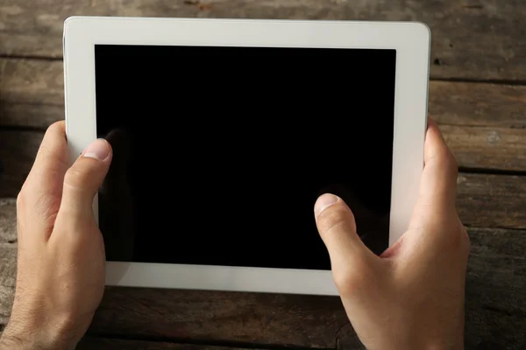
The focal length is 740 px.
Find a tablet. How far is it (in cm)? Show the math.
Position in the image: (245, 143)
Opposite edges: (71, 153), (423, 132)
Size in pixels = sqrt((423 - 71)**2 + (153 - 132)**2) = 353 px
Actual size ~ 23.9 cm
Distance from the camera = focal length * actual size / size in pixels = 740 * 23.9 / 353 = 50.1 cm
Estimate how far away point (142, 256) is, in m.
0.522
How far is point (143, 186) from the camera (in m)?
0.513
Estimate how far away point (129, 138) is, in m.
0.507
